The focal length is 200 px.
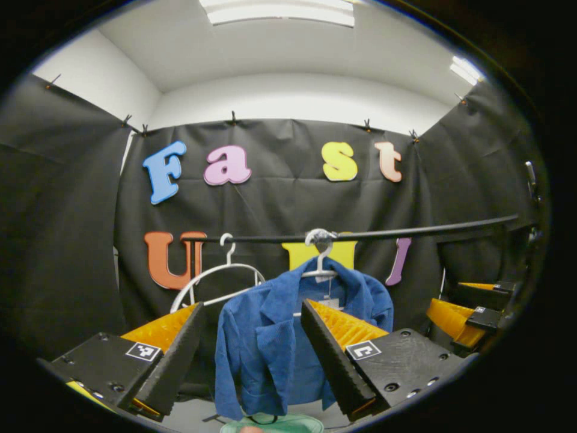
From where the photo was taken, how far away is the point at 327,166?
84.4cm

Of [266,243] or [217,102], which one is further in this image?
[217,102]

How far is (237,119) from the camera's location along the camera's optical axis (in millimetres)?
842

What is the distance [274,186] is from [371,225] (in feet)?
1.568

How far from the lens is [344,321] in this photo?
105mm

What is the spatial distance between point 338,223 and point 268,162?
427mm

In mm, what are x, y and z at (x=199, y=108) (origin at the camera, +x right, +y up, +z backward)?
(-821, 1232, -1464)

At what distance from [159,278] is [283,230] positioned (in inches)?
22.51

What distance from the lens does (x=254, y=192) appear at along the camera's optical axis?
0.773m

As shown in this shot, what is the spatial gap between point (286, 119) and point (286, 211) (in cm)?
55.4

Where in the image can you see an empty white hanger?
[217,280]

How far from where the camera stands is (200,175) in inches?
29.69

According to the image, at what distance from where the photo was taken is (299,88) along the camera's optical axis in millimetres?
1561

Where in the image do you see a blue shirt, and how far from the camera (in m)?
(268, 343), 0.265 m

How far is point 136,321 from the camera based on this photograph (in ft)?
1.801

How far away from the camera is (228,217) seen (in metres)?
0.735

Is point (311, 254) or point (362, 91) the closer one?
point (311, 254)

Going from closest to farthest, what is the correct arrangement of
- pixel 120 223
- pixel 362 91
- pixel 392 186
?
pixel 120 223 < pixel 392 186 < pixel 362 91

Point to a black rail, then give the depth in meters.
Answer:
[412,231], 0.289 meters

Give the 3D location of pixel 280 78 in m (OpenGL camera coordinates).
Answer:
(0.002, 1.756, -1.628)
